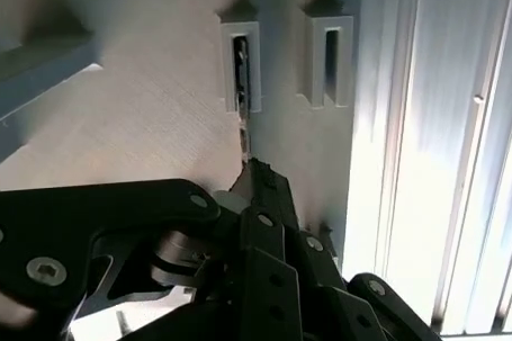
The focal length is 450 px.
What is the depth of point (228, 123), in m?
0.21
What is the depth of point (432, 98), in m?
0.21
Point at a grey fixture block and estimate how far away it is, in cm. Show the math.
Pixel: (326, 74)
Edges: (327, 93), (329, 16)
Apparent size = √((329 - 327)² + (93 - 16)²) = 77 px
Actual size ≈ 3.1 cm
Depth = focal length × actual size / apparent size = 450 × 3.1 / 77 = 18.1 cm
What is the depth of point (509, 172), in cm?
22.9
